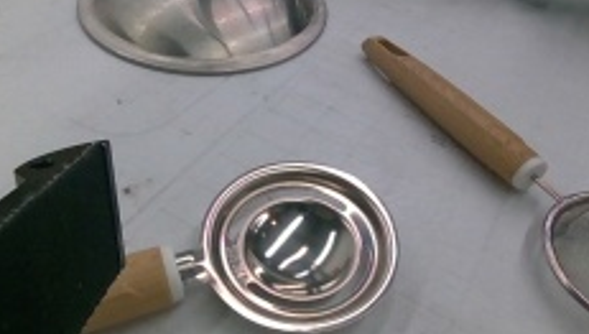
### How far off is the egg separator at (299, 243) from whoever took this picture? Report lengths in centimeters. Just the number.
20.1

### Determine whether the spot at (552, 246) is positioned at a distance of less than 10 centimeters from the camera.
no

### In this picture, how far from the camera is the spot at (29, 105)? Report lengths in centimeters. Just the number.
26.1

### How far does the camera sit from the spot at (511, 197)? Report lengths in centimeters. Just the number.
24.7

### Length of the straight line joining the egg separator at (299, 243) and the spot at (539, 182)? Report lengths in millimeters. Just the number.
126

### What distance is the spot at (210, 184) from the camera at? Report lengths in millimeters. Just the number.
236

